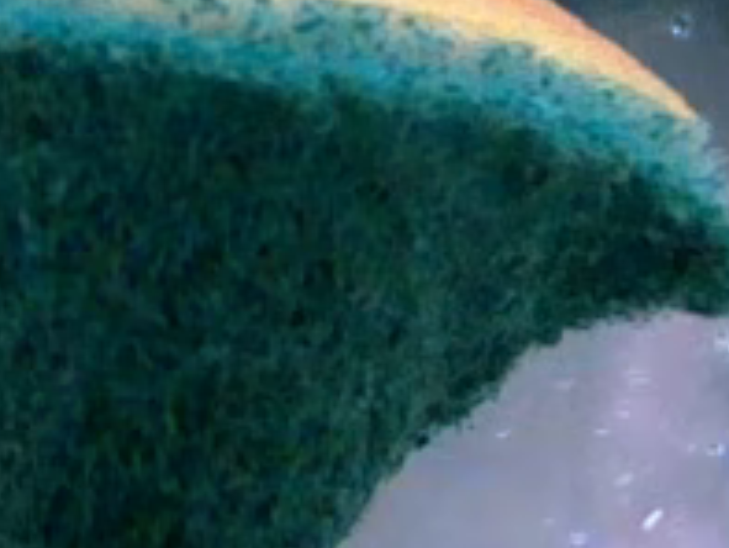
what is distance of the spot at (175, 372) to the camera
No need to be exact.

Approximately 58 millimeters.

what is distance of the spot at (160, 412) to the camera
No need to be exact.

Approximately 58 millimeters.

what is distance of the spot at (704, 5) to the camera
No need to be exact.

Approximately 219 millimeters.

what is distance of the spot at (135, 361) to the camera
No need to be exact.

Approximately 57 millimeters.

what is distance of the spot at (605, 442) to the camera
No need to be exact.

Approximately 245 millimeters.

what is distance of the spot at (168, 375) to the camera
No need to be exact.

Approximately 58 millimeters.

